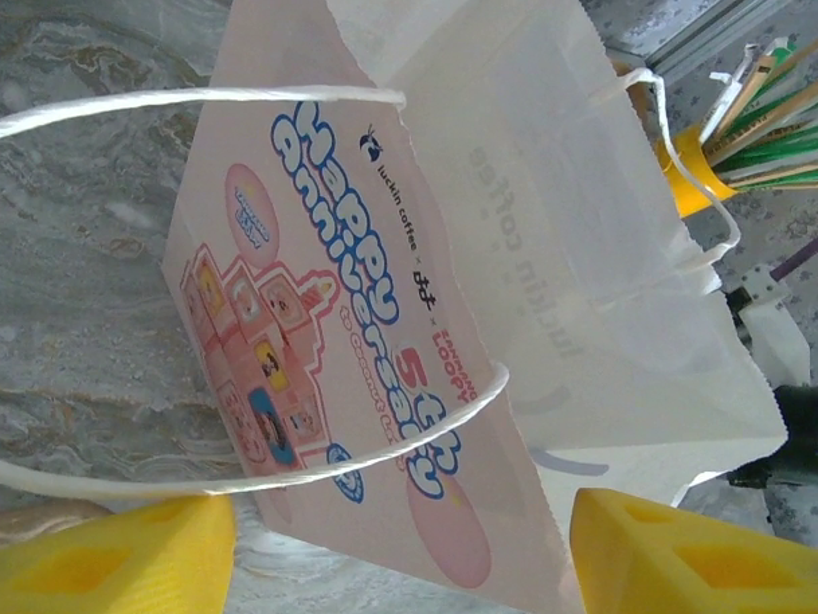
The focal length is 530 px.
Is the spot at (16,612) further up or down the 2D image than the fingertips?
Down.
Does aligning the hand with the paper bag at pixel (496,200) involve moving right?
Yes.
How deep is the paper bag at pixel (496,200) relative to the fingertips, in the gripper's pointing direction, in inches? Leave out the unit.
7.1
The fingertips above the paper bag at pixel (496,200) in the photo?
No.
